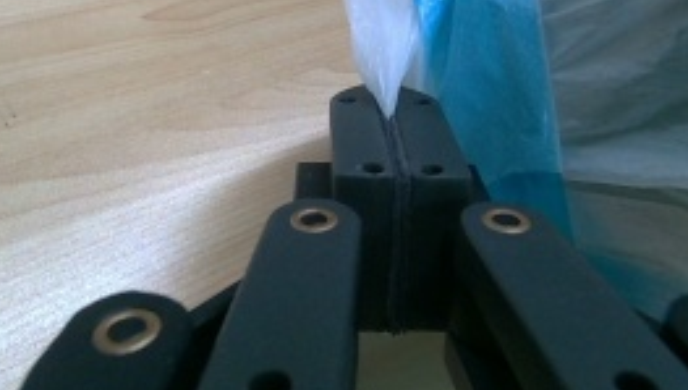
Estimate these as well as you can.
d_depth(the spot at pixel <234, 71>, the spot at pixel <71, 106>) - 41 mm
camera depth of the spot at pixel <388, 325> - 96 mm
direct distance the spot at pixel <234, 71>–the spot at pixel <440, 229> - 193 mm
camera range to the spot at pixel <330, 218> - 80 mm
